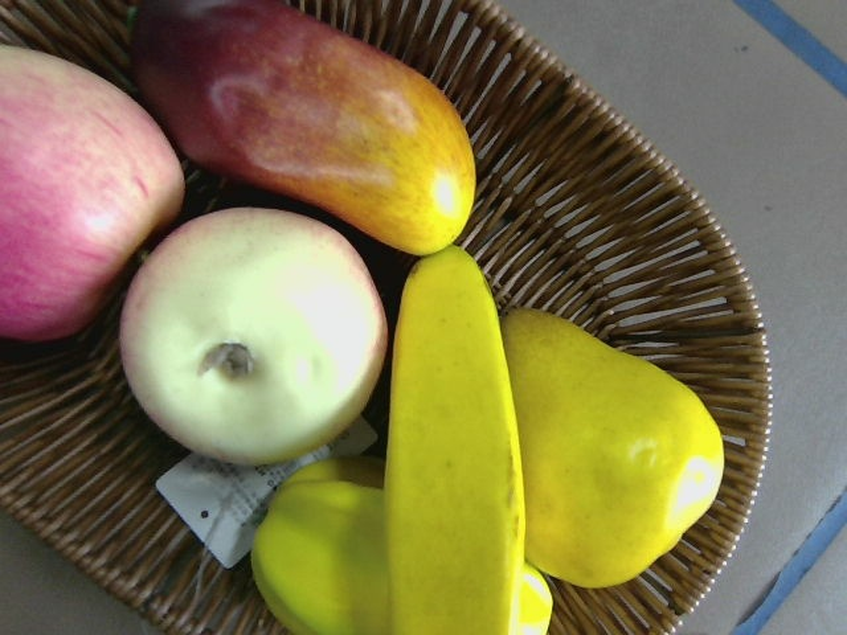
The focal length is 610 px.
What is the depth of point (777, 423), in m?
0.257
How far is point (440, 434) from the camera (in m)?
0.159
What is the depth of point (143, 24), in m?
0.185
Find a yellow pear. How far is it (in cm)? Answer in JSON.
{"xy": [622, 446], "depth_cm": 17.8}
